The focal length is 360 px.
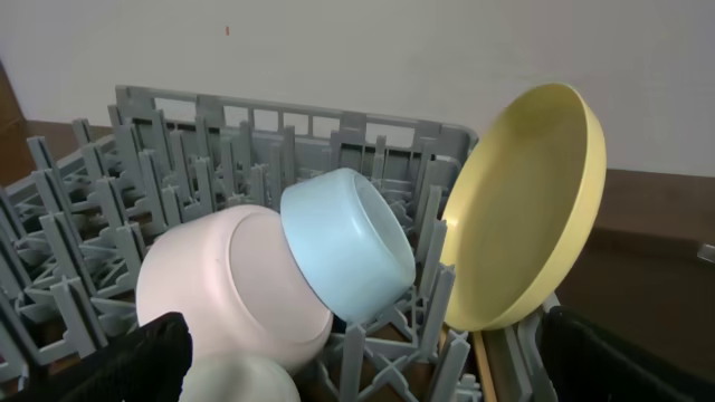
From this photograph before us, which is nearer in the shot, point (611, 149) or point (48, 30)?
point (48, 30)

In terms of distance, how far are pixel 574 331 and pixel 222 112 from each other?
48.8 centimetres

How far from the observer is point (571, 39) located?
0.53 metres

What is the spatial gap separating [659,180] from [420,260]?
1.743ft

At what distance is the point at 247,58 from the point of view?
548mm

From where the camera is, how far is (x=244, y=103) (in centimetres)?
46.3

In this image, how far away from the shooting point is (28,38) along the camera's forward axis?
53.8cm

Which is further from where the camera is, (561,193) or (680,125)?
(680,125)

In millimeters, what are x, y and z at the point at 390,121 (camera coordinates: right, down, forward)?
(37, -100, 449)

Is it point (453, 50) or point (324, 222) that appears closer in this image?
point (324, 222)

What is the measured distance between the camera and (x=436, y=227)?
27.0cm

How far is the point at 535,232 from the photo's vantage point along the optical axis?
0.24m

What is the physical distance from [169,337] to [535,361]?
19.9 cm

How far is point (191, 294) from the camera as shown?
0.17 meters

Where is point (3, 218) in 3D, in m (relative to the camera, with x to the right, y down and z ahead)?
(-0.324, 0.015, 0.327)

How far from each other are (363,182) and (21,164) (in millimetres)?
509

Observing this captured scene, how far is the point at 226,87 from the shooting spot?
57.0 centimetres

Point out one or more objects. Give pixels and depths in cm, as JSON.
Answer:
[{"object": "blue bowl", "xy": [348, 246], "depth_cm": 21.7}, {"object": "white bowl", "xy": [218, 292], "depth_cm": 17.4}, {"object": "plate", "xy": [525, 212], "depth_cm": 26.5}]
